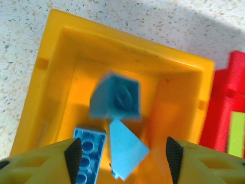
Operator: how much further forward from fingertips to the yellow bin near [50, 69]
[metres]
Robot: Around 0.019 metres to go.
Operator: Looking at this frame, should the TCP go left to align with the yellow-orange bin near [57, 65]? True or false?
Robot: true
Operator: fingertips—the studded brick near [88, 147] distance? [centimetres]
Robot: 6.4 centimetres away.
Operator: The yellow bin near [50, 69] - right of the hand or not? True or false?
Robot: false
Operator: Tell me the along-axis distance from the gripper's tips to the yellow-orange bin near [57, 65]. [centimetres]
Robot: That'd be 2.9 centimetres.
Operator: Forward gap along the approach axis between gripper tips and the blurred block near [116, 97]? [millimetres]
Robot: About 46 millimetres, forward only.
